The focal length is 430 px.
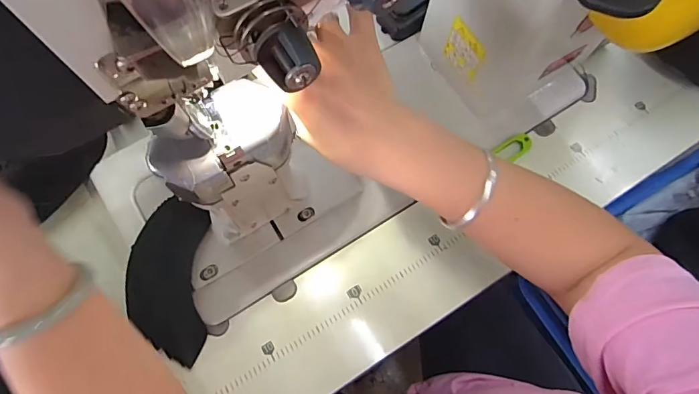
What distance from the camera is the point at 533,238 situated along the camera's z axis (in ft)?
0.991

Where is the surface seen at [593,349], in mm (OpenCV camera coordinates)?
(169, 105, 298)

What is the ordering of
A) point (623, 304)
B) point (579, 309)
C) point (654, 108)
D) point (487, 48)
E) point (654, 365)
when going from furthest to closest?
point (654, 108), point (487, 48), point (579, 309), point (623, 304), point (654, 365)

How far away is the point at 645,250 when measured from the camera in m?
0.313

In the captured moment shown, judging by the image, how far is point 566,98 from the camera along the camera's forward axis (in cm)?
52.3

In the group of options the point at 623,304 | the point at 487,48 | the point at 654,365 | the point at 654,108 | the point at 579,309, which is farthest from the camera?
the point at 654,108

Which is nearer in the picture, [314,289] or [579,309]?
[579,309]

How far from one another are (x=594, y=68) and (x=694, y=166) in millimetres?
305

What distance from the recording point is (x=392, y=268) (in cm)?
44.8

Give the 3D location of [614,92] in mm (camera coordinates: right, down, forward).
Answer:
(313, -123, 508)

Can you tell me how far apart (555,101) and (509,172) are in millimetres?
279

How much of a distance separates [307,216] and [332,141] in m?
0.186

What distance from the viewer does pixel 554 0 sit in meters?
0.328

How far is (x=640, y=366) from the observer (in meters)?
0.258

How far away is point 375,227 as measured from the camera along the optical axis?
1.487 feet

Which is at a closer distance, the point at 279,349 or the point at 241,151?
the point at 241,151

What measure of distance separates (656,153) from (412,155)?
37.2 centimetres

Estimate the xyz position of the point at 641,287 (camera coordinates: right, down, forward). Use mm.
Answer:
(188, 58, 276)

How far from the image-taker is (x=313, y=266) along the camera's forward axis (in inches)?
17.58

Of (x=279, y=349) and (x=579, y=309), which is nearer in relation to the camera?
(x=579, y=309)

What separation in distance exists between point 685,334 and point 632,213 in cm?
46.7

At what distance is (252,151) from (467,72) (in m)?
0.277

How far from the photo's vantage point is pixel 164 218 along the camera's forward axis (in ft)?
1.443
